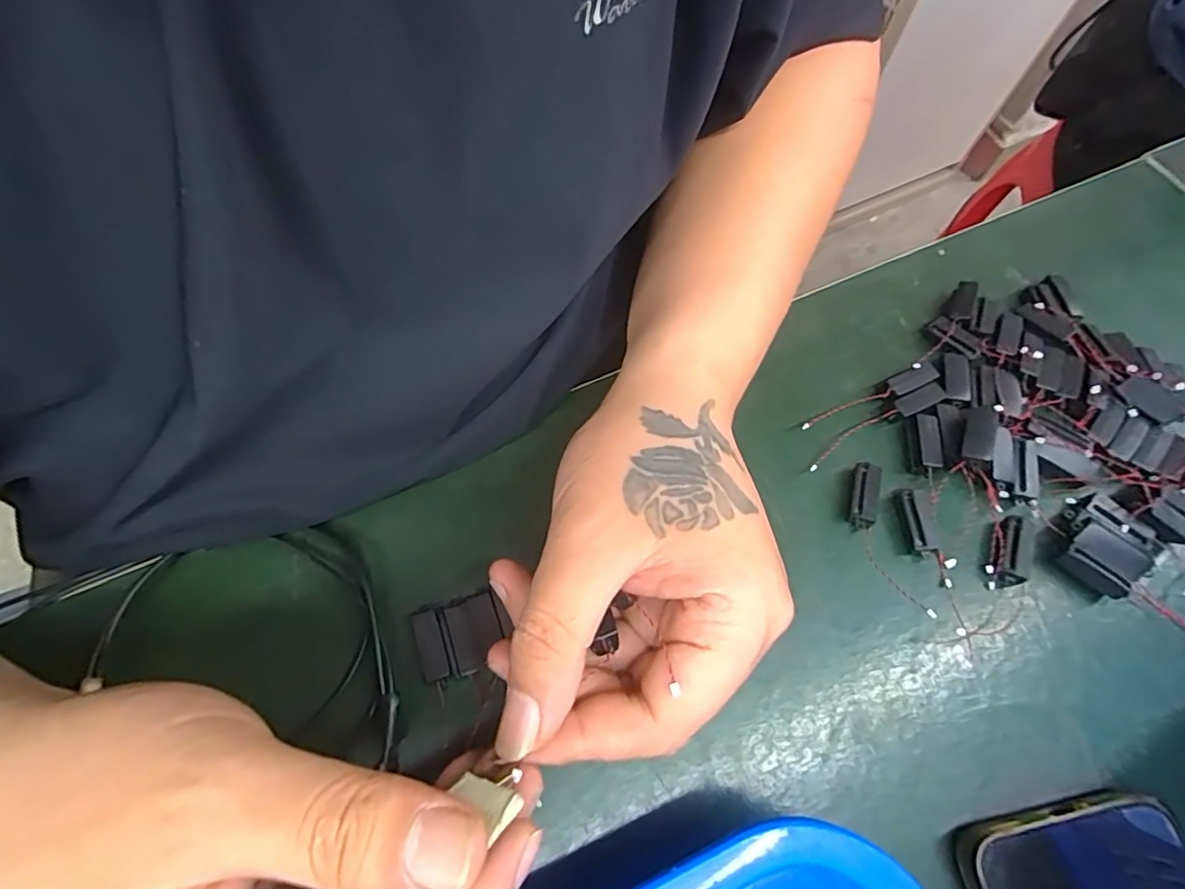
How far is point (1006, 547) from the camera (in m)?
0.251
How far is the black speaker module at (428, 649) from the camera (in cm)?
23.0
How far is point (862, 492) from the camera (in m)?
0.258
